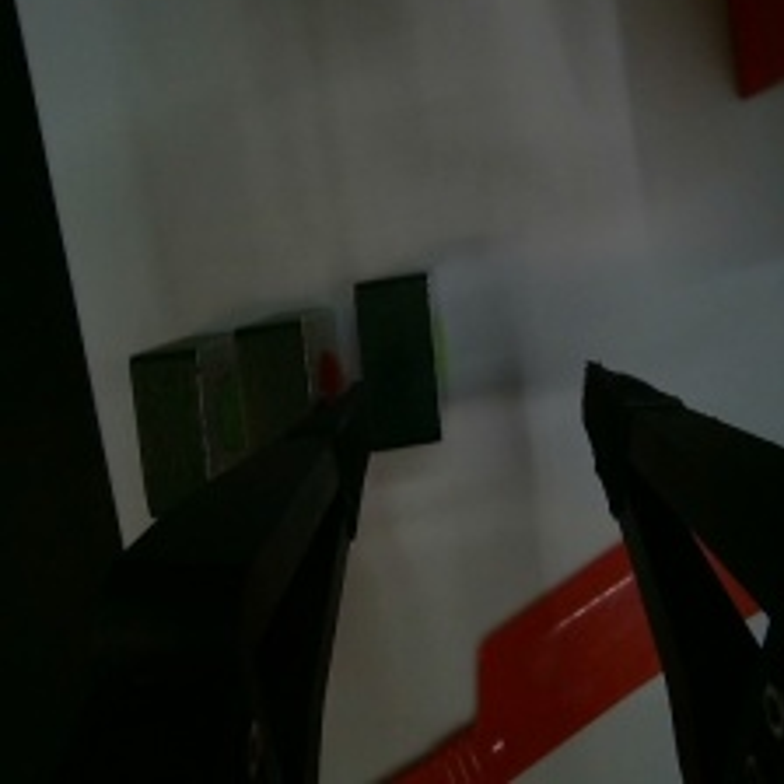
Operator: What's the depth to the white board?
Robot: 7.4 in
Operator: What's the depth to the flat red knife?
Robot: 7.9 in
Operator: What's the depth to the sushi roll?
Robot: 6.4 in
Operator: What's the straight distance from the white board seen at [530, 169] over to the sushi roll seen at [393, 362]?
Robot: 2.8 in
Operator: Width of the sushi roll please.
Robot: 0.8 in
